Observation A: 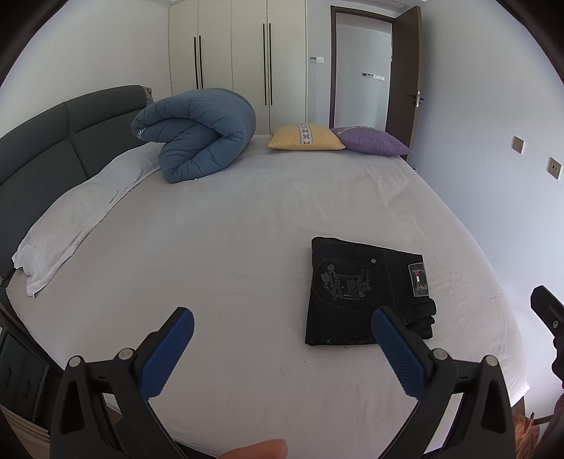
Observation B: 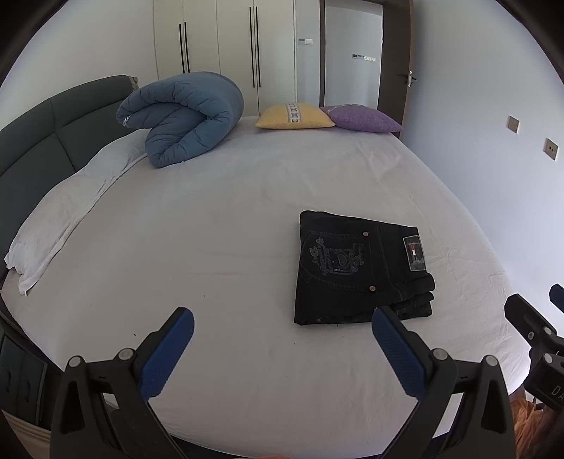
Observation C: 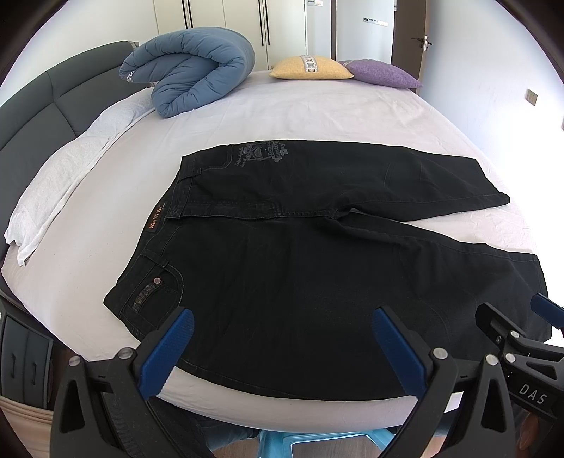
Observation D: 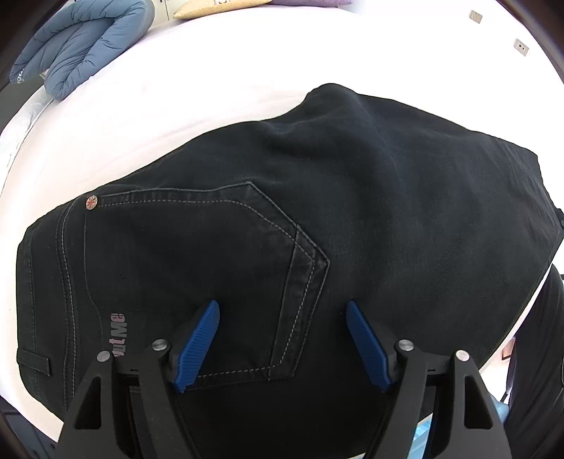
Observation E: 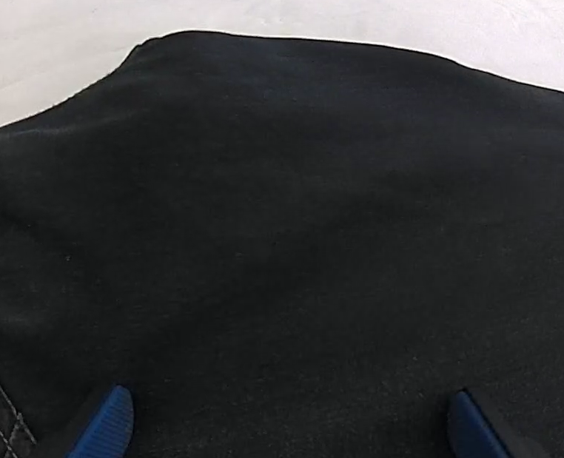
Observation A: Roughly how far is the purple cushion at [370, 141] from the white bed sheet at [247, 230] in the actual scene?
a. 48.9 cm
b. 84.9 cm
b.
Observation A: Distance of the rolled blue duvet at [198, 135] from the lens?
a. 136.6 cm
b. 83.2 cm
b.
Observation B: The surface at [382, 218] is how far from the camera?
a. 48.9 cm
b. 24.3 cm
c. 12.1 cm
a.
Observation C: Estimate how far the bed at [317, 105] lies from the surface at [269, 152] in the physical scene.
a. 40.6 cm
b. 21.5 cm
a.
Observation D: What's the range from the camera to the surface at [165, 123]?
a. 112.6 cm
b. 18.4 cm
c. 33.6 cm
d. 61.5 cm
b.
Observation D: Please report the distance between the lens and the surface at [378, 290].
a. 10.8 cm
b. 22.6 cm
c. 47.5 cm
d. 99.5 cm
a.
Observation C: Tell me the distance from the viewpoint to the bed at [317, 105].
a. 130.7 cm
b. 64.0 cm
b.
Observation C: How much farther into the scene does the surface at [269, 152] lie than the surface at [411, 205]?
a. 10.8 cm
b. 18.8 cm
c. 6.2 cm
a.
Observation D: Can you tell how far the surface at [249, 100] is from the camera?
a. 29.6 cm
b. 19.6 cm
b.
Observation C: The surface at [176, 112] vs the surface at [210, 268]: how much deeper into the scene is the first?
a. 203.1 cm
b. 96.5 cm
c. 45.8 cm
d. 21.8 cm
c.
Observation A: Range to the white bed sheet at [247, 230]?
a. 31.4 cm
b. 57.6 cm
b.
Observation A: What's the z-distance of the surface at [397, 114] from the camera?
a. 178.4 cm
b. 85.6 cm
a.
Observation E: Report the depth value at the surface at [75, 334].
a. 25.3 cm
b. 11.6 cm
b.
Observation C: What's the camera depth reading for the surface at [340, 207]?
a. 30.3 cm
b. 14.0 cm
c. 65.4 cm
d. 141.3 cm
a.
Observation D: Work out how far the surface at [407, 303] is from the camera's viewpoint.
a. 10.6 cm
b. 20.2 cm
a.
